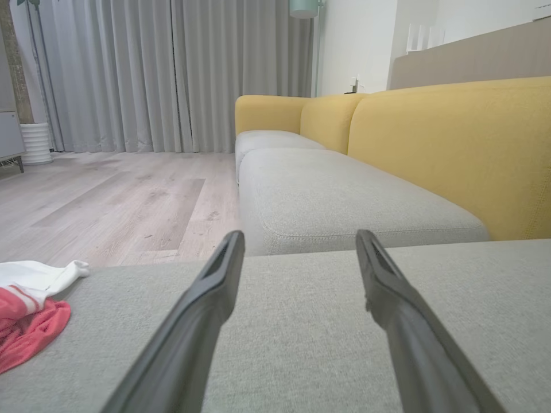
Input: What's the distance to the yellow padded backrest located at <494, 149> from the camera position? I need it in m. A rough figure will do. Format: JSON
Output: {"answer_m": 0.7}
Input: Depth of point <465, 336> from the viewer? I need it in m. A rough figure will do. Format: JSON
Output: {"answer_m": 0.2}
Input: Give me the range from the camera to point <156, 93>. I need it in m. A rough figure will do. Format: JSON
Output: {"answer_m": 3.4}
